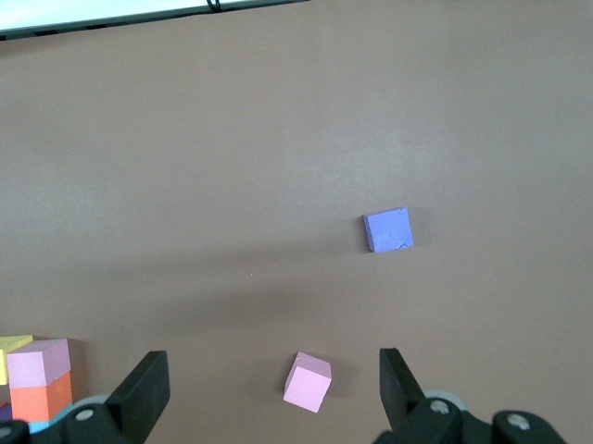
Tell me how far into the scene the surface at column 504, row 300 sits, measured from the camera. Reply in plain English.
=> The distance between the lens and the surface at column 504, row 300 is 0.602 m.
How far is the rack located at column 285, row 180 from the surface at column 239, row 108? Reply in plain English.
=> I can't answer that: there isn't a rack in the photo.
The loose purple block located at column 389, row 229 from the surface at column 78, row 240, distance? Reply in plain English.
=> Measured in 3D, the distance from the loose purple block located at column 389, row 229 to the surface at column 78, row 240 is 0.537 m.
Tell me how far into the scene the surface at column 125, row 284 sits, measured from the camera. Reply in plain English.
=> The distance from the camera to the surface at column 125, row 284 is 0.633 m.
